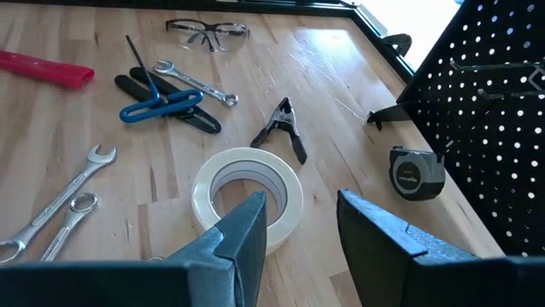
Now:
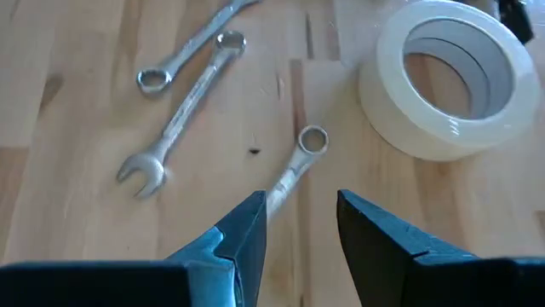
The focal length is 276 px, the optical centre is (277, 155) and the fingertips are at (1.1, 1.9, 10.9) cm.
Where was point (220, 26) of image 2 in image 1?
[74, 190]
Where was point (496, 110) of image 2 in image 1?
[280, 214]
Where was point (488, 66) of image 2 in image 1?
[276, 183]
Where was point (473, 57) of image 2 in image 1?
[268, 178]
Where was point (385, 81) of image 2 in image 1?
[198, 213]
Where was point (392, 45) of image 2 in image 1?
[203, 185]
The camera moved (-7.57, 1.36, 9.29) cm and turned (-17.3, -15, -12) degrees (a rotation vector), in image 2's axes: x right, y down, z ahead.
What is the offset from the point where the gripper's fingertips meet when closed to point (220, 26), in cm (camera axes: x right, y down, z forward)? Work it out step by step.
In image 1: (74, 190)
Lens distortion: small
Corrected for the turn = (74, 190) rotated by (17.3, 15, 12) degrees = (171, 76)
Parallax in y = 76 - 26 = 50 px
Pixels from centre = 76 - 155 = -79 px
Depth = (focal length * move down - pixels from centre * move ahead) / parallax = (276 * 1.36 - (-79) * 9.29) / 50 = (375.36 - (-733.91)) / 50 = 1109.27 / 50 = 22.2 cm
Right of the camera = (x - centre x) * depth / focal length = (220 - 277) * 22.2 / 276 = -4.6 cm
Down from the camera = (y - centre y) * depth / focal length = (26 - 155) * 22.2 / 276 = -10.4 cm
Offset = (right, down, depth) - fingertips = (-4.6, -10.4, 22.2) - (1.1, 1.9, 10.9) = (-5.7, -12.3, 11.3) cm
Between the fingers? no
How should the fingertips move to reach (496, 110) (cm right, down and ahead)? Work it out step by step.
In image 1: (280, 214)
Lens distortion: small
Corrected for the turn = (280, 214) rotated by (17.3, 15, 12) degrees = (350, 137)
Parallax in x = 350 - 496 = -146 px
Pixels from centre = 350 - 277 = 73 px
Depth = (focal length * move right - pixels from centre * move ahead) / parallax = (276 * (-7.57) - 73 * 9.29) / (-146) = (-2089.32 - 678.17) / (-146) = -2767.49 / (-146) = 19.0 cm
Right of the camera = (x - centre x) * depth / focal length = (496 - 277) * 19.0 / 276 = 15.1 cm
Down from the camera = (y - centre y) * depth / focal length = (110 - 155) * 19.0 / 276 = -3.1 cm
Offset = (right, down, depth) - fingertips = (15.1, -3.1, 19.0) - (1.1, 1.9, 10.9) = (14.0, -5.0, 8.1) cm
Between the fingers? no
